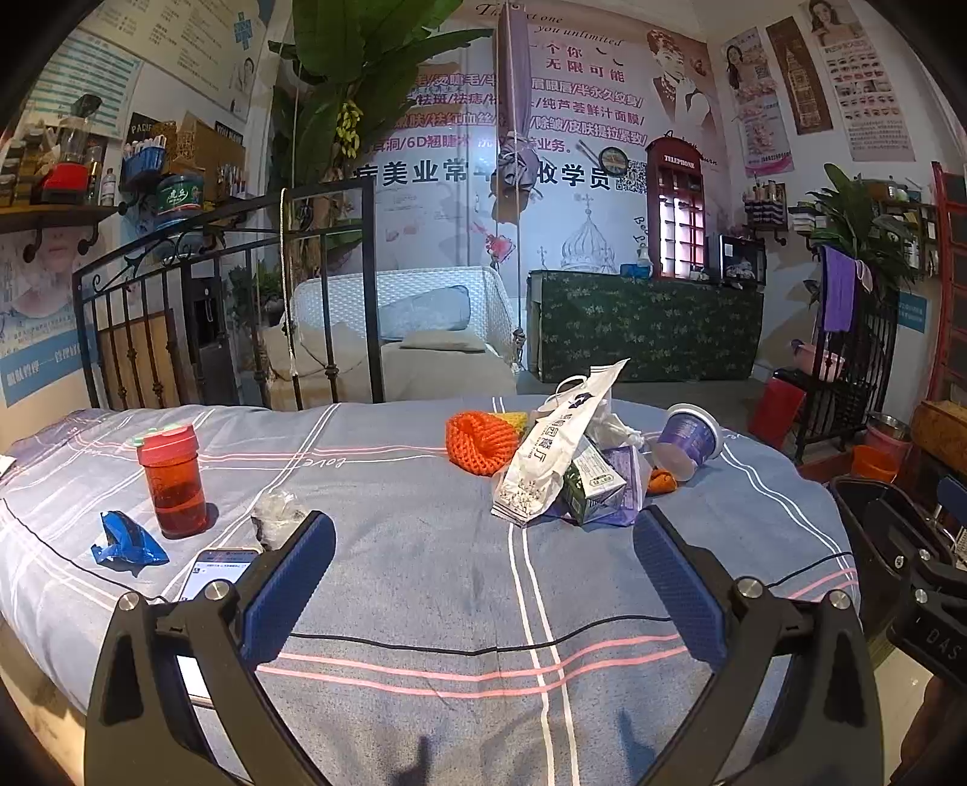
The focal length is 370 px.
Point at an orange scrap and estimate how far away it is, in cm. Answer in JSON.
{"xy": [481, 443], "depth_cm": 44.2}
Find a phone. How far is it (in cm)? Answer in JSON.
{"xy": [213, 563], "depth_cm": 27.2}
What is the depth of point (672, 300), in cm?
231.3
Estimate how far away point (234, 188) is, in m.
1.749
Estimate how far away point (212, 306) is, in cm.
140.2
